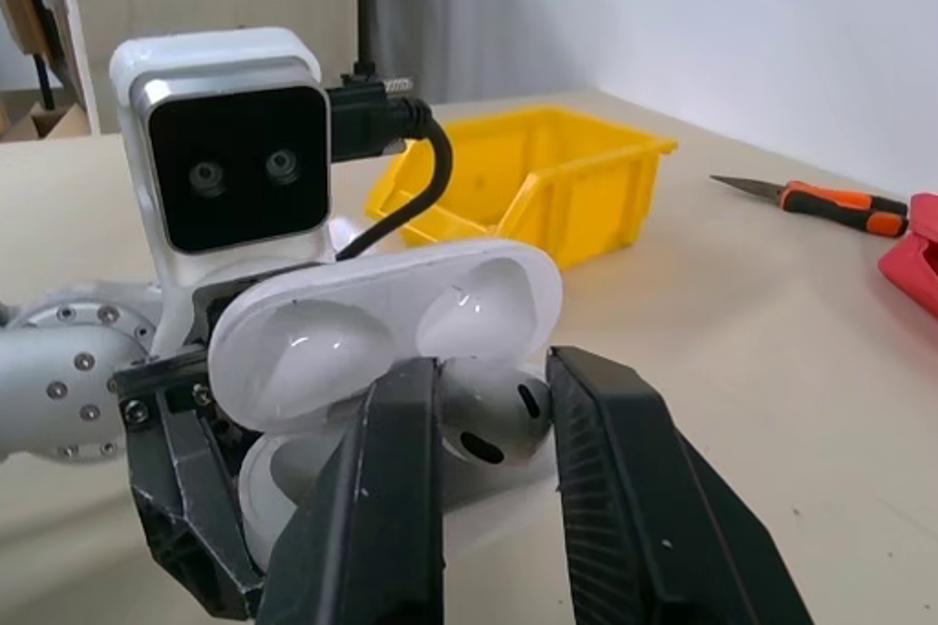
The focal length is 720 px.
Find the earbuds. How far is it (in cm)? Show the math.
Position in the image: (494, 426)
Edges: (490, 463), (498, 366)
Size in the image = √((498 − 490)² + (463 − 366)²) = 97 px
True size ≈ 1.3 cm
Distance from the camera = focal length × true size / size in the image = 720 × 1.3 / 97 = 9.6 cm
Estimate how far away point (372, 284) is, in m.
0.11
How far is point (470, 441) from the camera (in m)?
0.10
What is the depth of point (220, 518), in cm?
12.3
